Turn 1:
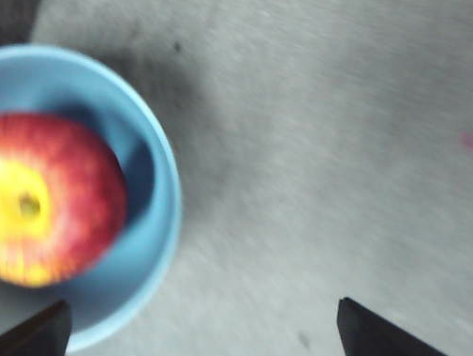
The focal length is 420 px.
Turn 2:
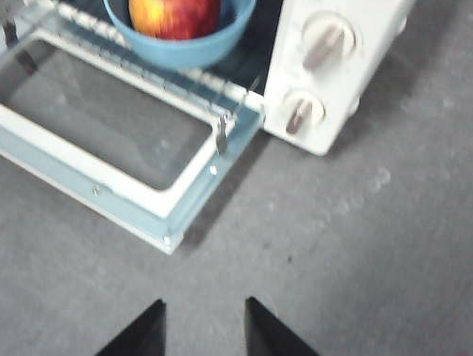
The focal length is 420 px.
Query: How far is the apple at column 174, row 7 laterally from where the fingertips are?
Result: Probably 0.023 meters to the left.
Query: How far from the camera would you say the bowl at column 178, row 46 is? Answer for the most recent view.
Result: 0.314 meters from the camera.
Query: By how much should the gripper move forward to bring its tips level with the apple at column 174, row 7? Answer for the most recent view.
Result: Close to 0.250 meters.
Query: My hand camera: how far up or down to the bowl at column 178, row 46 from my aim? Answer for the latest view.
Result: Just 0.072 meters up.
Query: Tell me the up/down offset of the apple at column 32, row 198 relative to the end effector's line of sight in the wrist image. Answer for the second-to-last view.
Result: 0.018 meters up.
